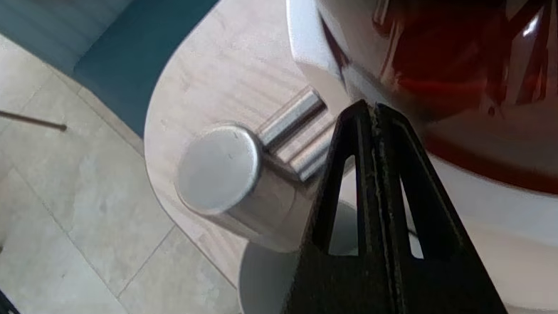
Seen from the camera, the surface at column 113, row 43 lies at a depth of 107.6 cm.
The camera depth at the surface at column 549, row 250 is 11.6 cm.
Comparing the tap at column 220, row 173 with the cup at column 267, row 292, the nearer to the camera is the tap.
Measured from the camera, the surface at column 19, row 259 is 164.1 cm away.
Looking through the camera, the surface at column 127, row 280 is about 141.2 cm away.
